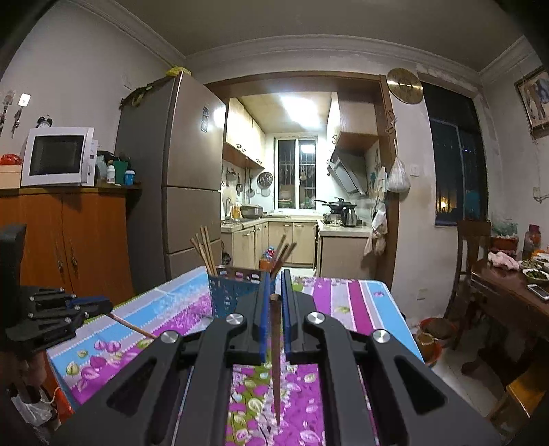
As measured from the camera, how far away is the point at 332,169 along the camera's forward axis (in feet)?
10.36

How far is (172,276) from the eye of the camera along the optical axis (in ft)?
3.31

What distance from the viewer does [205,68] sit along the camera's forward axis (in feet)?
5.00

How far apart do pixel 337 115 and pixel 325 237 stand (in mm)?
1158

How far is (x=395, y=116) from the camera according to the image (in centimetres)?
129.4

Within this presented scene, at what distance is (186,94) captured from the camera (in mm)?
965

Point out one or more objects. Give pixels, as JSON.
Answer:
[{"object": "cluttered side table", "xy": [515, 292]}, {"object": "brown chopstick", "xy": [275, 360]}]

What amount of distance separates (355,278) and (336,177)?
2170 millimetres

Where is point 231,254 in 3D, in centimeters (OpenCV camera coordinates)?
(-41.7, 25.4, 194.6)

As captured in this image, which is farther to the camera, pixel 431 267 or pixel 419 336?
pixel 431 267

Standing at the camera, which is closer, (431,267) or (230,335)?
(230,335)

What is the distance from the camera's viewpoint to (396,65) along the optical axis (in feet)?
4.00

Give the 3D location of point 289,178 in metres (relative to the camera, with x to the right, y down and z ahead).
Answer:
(0.243, -0.875, 3.763)

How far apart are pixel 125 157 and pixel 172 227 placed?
20.41 inches

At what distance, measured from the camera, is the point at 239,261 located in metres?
2.13

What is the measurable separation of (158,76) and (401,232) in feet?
8.03

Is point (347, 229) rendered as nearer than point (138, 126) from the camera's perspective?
No

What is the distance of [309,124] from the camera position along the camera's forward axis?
3.11m
